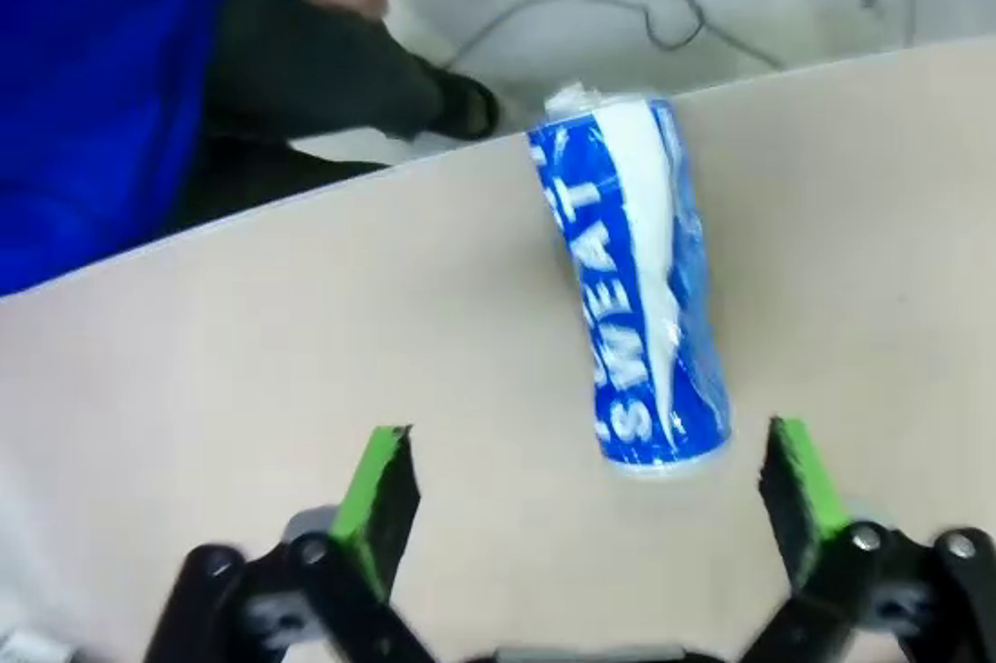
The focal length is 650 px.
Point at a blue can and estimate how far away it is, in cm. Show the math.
Pixel: (609, 160)
Edge pixels: (597, 105), (680, 464)
Span in the image = sqrt((680 - 597)^2 + (464 - 105)^2) = 368 px
Physical span: about 12.6 cm
Distance from the camera = focal length * physical span / span in the image = 650 * 12.6 / 368 = 22.3 cm
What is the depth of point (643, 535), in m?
0.280
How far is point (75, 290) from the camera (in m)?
0.307
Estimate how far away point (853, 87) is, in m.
0.243
